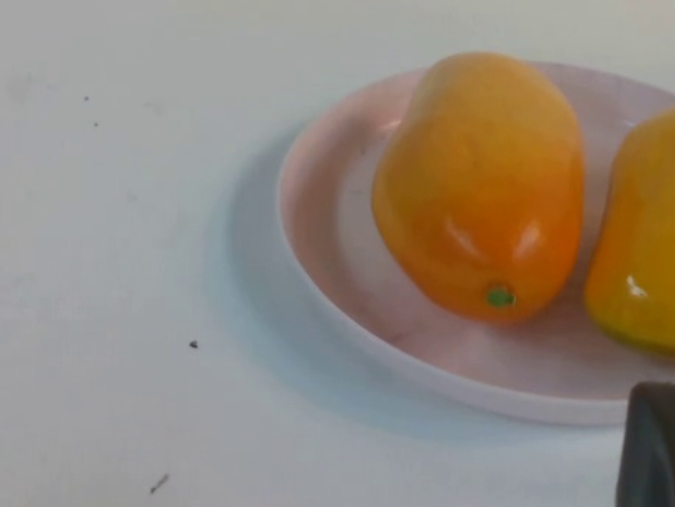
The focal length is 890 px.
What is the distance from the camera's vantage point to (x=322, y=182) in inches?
13.50

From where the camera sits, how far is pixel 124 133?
37.4 centimetres

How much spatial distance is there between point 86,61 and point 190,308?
0.172 meters

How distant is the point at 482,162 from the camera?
0.259 meters

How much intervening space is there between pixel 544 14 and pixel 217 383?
0.291m

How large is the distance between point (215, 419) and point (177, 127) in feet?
0.514

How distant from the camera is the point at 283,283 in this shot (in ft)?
1.010

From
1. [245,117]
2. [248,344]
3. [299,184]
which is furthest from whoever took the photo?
[245,117]

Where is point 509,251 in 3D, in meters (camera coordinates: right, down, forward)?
(0.047, -0.001, 0.246)

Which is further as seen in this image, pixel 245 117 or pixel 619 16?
pixel 619 16

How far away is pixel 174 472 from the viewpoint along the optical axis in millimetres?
249

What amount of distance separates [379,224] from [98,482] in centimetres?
11.2

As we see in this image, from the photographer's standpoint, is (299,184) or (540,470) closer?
(540,470)

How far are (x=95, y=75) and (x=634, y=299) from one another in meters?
0.264

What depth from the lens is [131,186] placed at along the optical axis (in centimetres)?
34.7

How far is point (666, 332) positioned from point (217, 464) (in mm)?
132

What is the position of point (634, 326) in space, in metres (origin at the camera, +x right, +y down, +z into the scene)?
(0.084, 0.021, 0.253)

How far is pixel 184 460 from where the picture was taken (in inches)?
9.94

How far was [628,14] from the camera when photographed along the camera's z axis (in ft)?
1.531

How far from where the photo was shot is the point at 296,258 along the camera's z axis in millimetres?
293

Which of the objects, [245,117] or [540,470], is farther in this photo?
[245,117]

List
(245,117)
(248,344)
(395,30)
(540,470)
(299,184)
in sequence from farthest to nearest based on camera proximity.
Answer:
(395,30)
(245,117)
(299,184)
(248,344)
(540,470)

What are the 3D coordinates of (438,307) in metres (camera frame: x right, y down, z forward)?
(0.034, 0.018, 0.297)
